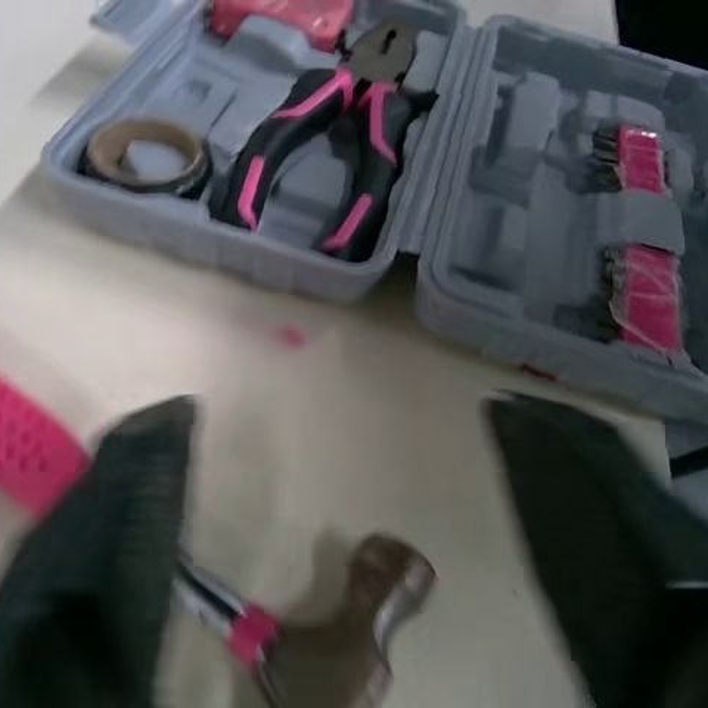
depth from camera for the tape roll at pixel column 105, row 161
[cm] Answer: around 18.4 cm
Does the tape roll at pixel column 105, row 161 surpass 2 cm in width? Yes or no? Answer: yes
